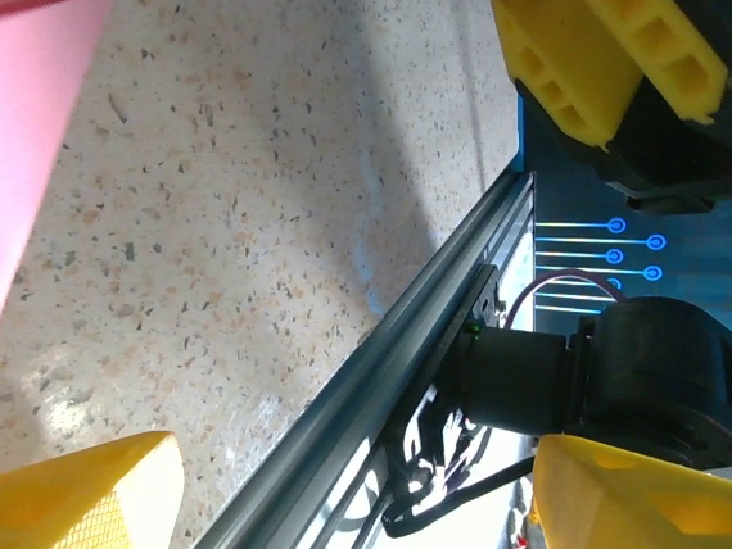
depth check: the point at [429, 486] vs the point at [275, 228], which is farther
point at [429, 486]
Work out how far the point at [604, 81] is from the camera's viewpoint. In cm, please. Digits only.
15
Camera-wise, the point at [516, 427] or the point at [163, 186], which is closer?
point at [163, 186]
Compute the depth of the point at [540, 363] in camera coordinates. In cm, please. Digits only.
28
Give me the range from the camera to the point at [730, 404]. In cm, please. Digits only.
23
Estimate, in the real 3D scene, the distance from the point at [730, 404] to the point at [516, 427]. In cm, please. Digits only.
10
